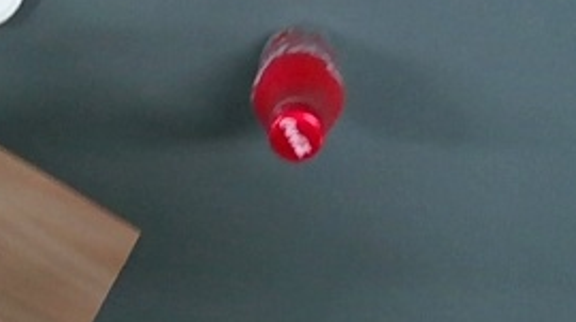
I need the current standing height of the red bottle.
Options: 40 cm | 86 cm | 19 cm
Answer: 19 cm
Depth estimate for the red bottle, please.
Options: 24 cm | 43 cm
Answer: 43 cm
